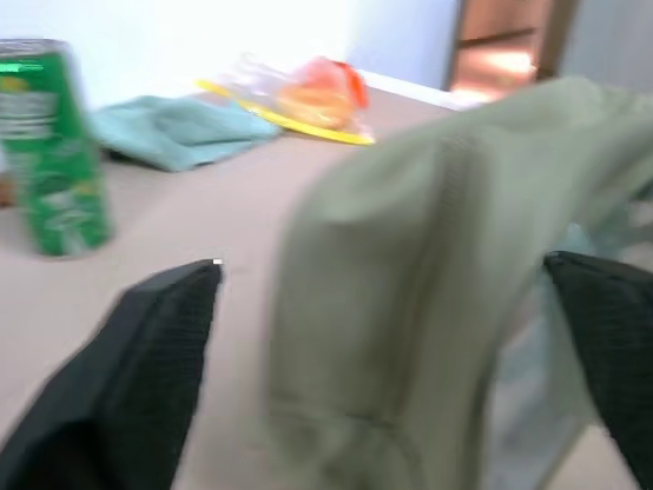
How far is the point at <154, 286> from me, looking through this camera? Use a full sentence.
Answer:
The estimated depth of the point at <154, 286> from the camera is 82mm.
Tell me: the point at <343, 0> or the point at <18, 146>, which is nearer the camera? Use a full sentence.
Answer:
Of the point at <18, 146> and the point at <343, 0>, the one nearer the lens is the point at <18, 146>.
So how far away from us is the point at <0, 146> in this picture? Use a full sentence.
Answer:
In this image, the depth of the point at <0, 146> is roughly 297mm.
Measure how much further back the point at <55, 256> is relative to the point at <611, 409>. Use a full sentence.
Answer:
The front-to-back separation from the point at <611, 409> back to the point at <55, 256> is 265mm.
